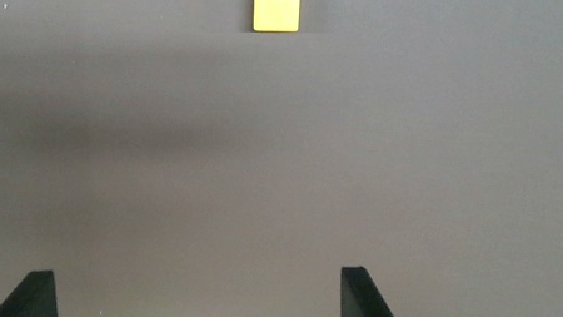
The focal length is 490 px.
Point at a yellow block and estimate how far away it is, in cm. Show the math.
Pixel: (275, 3)
Opposite edges: (254, 8), (299, 8)
Size in pixels = 299 - 254 = 45 px
Real size ≈ 5.0 cm
Distance = focal length * real size / size in pixels = 490 * 5.0 / 45 = 54.4 cm
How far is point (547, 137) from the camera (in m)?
0.596
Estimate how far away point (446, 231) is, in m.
0.633
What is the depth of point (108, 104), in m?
0.620
